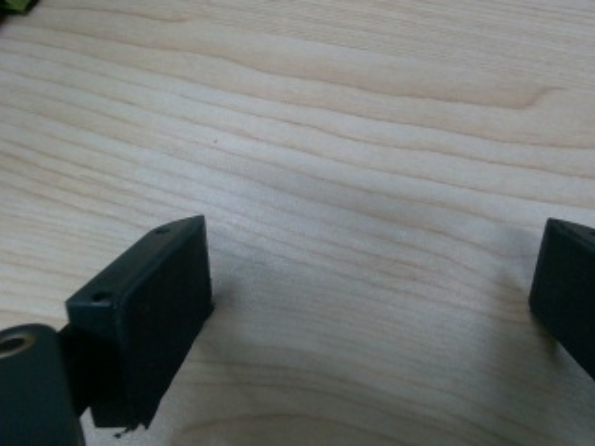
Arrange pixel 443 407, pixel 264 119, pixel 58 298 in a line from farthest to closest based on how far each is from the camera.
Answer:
pixel 264 119
pixel 58 298
pixel 443 407

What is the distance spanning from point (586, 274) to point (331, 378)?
57 millimetres

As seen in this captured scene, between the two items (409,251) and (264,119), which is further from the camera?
(264,119)

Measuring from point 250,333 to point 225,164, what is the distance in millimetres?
51

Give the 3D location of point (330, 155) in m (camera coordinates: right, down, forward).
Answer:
(0.010, -0.020, 0.121)

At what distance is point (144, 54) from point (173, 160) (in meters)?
0.05

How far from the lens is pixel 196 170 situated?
4.84 inches

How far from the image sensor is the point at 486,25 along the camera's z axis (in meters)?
0.14

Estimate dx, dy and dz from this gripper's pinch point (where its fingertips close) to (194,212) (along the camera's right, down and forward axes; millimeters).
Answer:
(-47, -9, 5)

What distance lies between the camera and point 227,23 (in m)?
0.15

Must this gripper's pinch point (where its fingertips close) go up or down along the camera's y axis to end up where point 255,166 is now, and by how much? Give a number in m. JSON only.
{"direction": "up", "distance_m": 0.023}

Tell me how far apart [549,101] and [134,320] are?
134mm

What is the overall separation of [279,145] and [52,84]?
84 mm

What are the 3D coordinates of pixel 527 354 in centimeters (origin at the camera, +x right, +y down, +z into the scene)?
(5.4, 3.1, 9.0)

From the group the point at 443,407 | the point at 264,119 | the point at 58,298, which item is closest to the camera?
the point at 443,407

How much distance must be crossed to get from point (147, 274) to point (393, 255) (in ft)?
0.20

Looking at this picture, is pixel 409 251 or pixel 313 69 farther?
pixel 313 69

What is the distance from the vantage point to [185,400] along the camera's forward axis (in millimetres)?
93

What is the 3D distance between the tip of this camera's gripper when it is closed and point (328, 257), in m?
0.01

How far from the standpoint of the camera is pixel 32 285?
110mm

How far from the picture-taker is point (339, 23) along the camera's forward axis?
0.15m

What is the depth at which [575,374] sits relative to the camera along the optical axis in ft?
0.29

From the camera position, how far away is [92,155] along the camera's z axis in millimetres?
128

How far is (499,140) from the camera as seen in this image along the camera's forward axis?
0.390 ft

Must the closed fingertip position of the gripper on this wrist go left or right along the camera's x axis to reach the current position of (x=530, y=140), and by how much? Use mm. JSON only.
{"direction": "right", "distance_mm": 53}

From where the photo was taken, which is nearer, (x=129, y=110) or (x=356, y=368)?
(x=356, y=368)

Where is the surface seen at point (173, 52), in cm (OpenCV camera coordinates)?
(-4.4, -6.1, 14.8)
